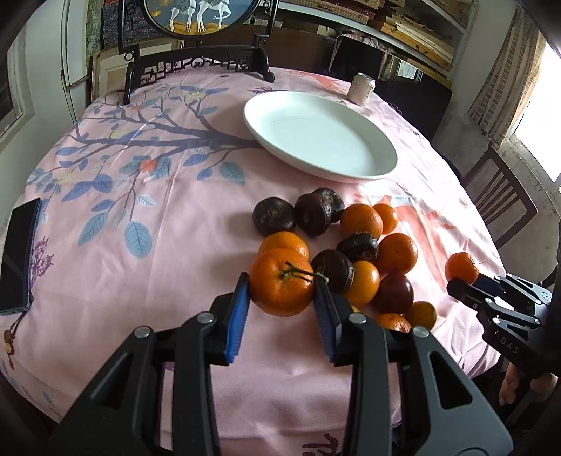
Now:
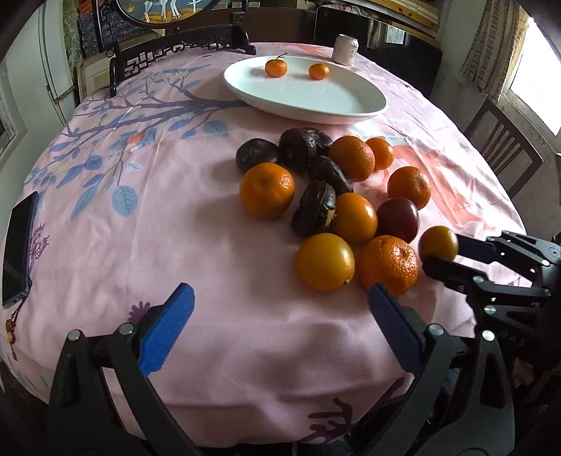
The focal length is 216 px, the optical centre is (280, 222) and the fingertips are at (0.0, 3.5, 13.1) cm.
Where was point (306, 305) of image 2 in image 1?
[309, 362]
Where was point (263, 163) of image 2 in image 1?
[281, 231]
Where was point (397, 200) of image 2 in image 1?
[396, 278]
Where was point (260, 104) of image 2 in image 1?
[278, 154]
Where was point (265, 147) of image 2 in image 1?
[283, 208]
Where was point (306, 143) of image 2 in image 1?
[324, 212]
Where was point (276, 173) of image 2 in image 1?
[293, 247]
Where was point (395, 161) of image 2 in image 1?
[398, 224]
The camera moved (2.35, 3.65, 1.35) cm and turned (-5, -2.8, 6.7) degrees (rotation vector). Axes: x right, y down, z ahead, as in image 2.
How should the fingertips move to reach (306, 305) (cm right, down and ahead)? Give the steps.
In image 1: (309, 362)
Lens distortion: too large to triangulate
Estimated depth ≈ 13.1 cm
Right of the camera ≈ 1.7 cm
Down from the camera ≈ 5.3 cm
From the fingertips = (right, down, depth) - fingertips = (1.7, 5.3, 13.1) - (0.0, 3.5, 13.1) = (1.7, 1.8, 0.0) cm
Between the fingers? maybe
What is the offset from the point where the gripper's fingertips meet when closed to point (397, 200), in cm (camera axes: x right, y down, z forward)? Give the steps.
In image 1: (396, 278)
Lens distortion: too large to triangulate
Estimated depth ≈ 15.3 cm
Right of the camera ≈ 9.3 cm
Down from the camera ≈ -1.8 cm
From the fingertips = (right, down, depth) - fingertips = (9.3, -1.8, 15.3) - (0.0, 3.5, 13.1) = (9.3, -5.3, 2.2) cm
Between the fingers? no
